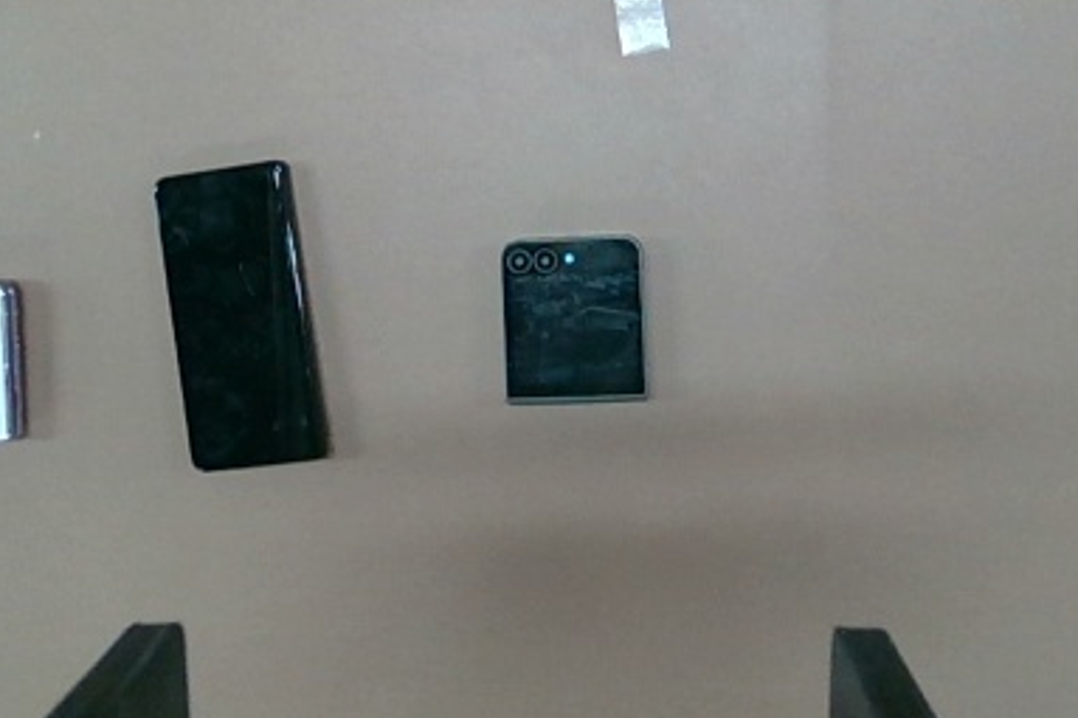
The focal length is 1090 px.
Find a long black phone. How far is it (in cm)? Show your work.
Pixel: (243, 328)
Endpoints: (219, 171), (262, 464)
Size in pixels = sqrt((262 - 219)**2 + (464 - 171)**2) = 296 px
Physical size ~ 15.6 cm
Distance from the camera = focal length * physical size / size in pixels = 1090 * 15.6 / 296 = 57.4 cm
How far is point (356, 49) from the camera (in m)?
0.563
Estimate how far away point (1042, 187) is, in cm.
54.0
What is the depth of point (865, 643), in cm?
14.1
